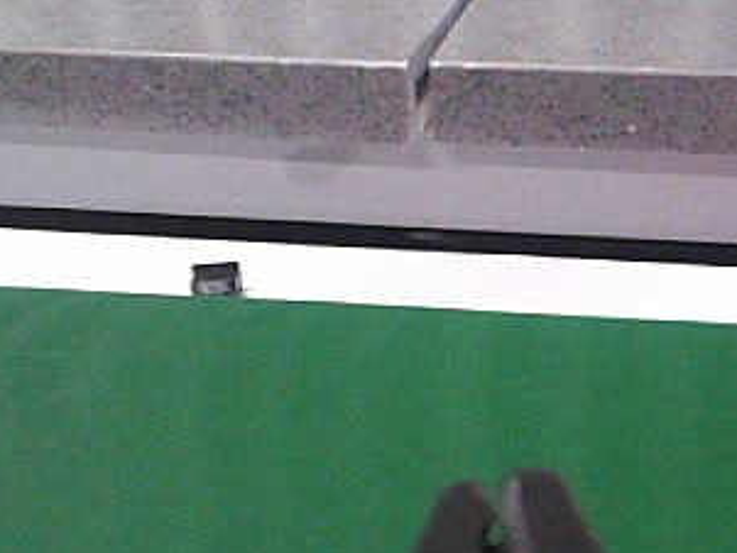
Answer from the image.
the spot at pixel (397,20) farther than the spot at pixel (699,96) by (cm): 8.3
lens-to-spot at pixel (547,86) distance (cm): 51.2
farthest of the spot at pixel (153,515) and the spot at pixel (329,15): spot at pixel (329,15)
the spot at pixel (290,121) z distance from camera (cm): 54.9
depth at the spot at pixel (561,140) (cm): 52.3
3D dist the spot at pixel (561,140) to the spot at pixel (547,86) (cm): 2.6
